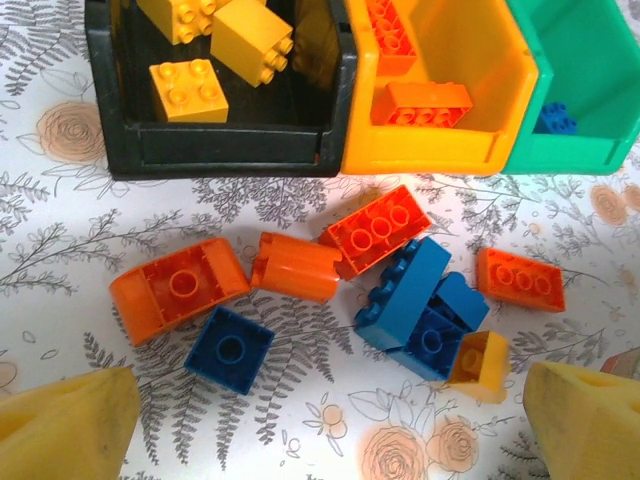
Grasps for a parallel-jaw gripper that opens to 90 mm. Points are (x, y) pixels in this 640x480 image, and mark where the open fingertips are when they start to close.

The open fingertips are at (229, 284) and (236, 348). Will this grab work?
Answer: No

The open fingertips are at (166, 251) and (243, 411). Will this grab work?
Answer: Yes

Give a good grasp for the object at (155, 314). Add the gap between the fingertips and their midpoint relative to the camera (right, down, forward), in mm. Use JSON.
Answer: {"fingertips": [[161, 243], [290, 338]], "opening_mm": 84, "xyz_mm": [-51, 27, 204]}

